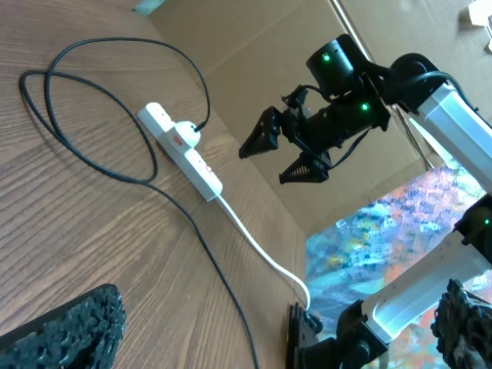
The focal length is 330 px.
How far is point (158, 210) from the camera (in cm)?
49.0
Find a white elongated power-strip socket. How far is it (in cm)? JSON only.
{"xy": [175, 134], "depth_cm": 57.6}
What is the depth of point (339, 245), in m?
1.131
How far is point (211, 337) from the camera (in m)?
0.443
